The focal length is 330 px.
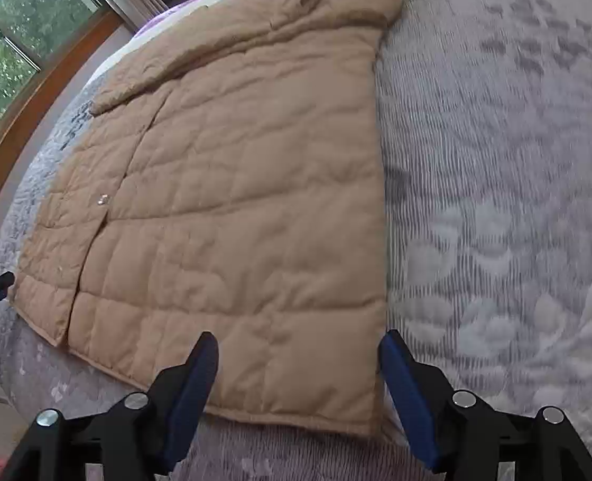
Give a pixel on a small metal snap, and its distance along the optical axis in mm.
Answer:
[104,199], 275 mm

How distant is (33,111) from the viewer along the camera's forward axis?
45.32 inches

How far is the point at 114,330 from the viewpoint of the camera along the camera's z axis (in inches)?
7.73

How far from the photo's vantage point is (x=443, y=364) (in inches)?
4.68

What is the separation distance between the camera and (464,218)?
144 mm

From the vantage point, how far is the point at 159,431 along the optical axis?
6.6 centimetres

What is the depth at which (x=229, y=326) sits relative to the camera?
0.159m

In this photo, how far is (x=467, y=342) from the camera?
0.119m

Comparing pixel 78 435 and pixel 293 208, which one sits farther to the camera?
pixel 293 208

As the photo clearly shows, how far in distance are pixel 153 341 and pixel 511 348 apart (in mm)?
191

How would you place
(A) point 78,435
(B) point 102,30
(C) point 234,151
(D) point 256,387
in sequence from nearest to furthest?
(A) point 78,435 < (D) point 256,387 < (C) point 234,151 < (B) point 102,30

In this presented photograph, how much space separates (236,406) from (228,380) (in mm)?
14

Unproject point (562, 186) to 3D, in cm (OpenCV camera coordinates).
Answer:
(13.7, -3.0, 12.4)

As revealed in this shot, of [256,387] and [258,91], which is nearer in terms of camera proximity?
[256,387]

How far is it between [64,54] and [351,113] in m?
1.994

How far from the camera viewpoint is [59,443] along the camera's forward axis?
0.051 m

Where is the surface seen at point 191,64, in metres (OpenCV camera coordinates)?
(-0.126, -0.215, 0.339)
